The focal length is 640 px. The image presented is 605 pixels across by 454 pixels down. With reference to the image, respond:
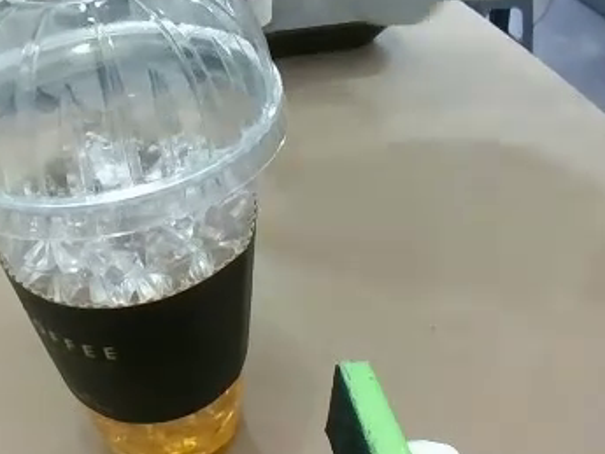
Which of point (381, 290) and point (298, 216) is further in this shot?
point (298, 216)

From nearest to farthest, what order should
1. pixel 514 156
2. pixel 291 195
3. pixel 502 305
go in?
pixel 502 305 < pixel 291 195 < pixel 514 156

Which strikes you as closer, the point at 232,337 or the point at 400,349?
the point at 232,337

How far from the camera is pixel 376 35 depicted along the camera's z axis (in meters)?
0.51

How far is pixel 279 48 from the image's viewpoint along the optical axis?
1.556ft

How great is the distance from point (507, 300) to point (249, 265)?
16.8 centimetres

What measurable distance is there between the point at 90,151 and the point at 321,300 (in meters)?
0.19

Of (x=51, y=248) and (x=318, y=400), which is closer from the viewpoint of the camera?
(x=51, y=248)

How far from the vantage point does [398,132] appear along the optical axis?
40.9 cm

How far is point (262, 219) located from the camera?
342 millimetres

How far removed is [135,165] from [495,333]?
20.8 centimetres

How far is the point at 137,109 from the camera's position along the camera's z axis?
0.12 m

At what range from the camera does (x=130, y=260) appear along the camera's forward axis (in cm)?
13.9

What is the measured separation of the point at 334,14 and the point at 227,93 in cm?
45.4

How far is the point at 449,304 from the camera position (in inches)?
11.61

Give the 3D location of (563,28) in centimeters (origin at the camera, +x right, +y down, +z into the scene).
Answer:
(129.6, -93.2, 282.0)

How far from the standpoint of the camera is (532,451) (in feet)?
0.77

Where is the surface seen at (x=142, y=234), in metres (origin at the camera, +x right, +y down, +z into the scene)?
(-0.034, 0.002, 0.134)

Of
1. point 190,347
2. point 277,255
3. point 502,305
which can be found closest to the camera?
point 190,347

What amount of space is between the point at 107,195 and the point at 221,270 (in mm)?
46

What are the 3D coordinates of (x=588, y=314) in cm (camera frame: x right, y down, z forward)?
(14.0, 4.4, 28.8)

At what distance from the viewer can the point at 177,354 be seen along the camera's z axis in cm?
16.8

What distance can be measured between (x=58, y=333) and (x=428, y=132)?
30.3 cm
